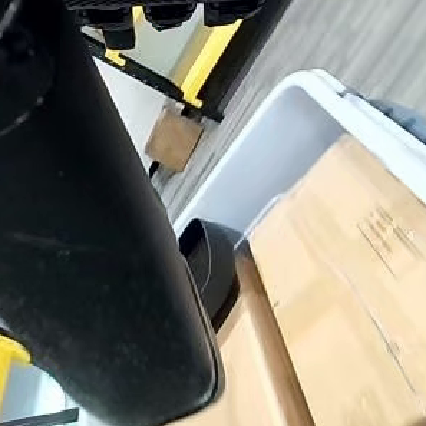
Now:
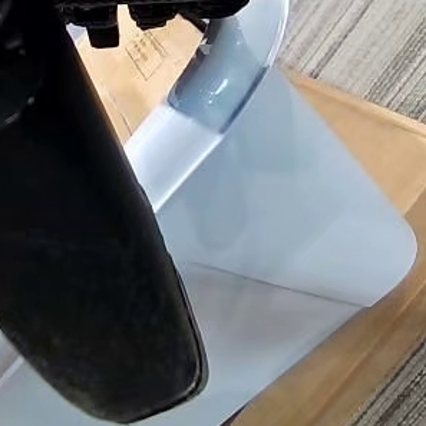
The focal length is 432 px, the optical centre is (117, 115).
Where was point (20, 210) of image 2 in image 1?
on the gripper
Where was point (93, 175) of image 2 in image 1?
on the gripper
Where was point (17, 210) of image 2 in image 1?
on the gripper
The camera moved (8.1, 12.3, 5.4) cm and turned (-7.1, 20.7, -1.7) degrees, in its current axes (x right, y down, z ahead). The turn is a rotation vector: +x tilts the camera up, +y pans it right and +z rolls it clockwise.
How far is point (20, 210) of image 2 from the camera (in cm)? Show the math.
In image 1: it moves with the camera, so can't triangulate
Estimated depth: about 6.9 cm
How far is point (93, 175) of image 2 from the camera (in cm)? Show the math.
In image 1: it moves with the camera, so can't triangulate
Estimated depth: about 7.0 cm
